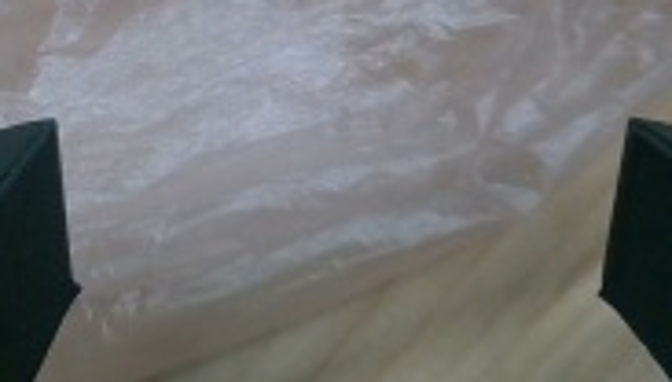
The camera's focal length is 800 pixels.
Where along the depth axis is the surface at 64,295, counting from the camera in m?
About 0.114 meters.
What depth would a depth sensor at the camera report for the surface at 380,262 in m?
0.122 meters, roughly.
For this image, determine the depth of the surface at 119,178. [m]
Estimated at 0.127 meters.
Depth reading at the surface at 479,192 in m?
It's about 0.126 meters away.
Along the viewing direction, how far away is the surface at 108,229 in m?
The camera is 0.123 meters from the surface at 108,229.
Straight-line distance, the surface at 108,229 to the surface at 119,178 in m?
Around 0.009 meters.
In this picture, how far from the camera is the surface at 552,372 in m?
About 0.114 meters.
The surface at 607,376: less than 0.2 meters from camera? Write 1 for yes and 0 for no.
1
